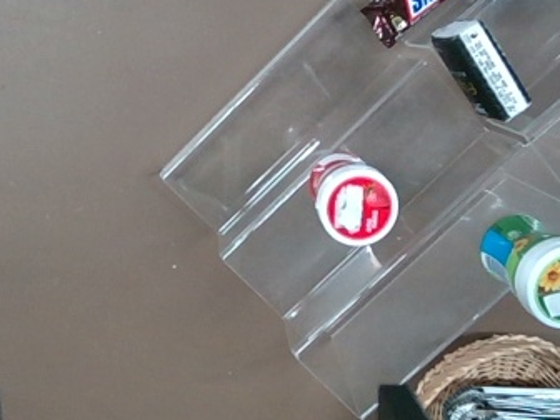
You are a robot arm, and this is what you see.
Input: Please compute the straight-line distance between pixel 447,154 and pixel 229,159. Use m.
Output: 0.198 metres.
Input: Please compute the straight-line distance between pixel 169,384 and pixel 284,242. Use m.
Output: 0.184 metres.
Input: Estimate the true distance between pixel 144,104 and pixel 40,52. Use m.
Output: 0.101 metres.
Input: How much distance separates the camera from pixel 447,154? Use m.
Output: 0.610 metres.
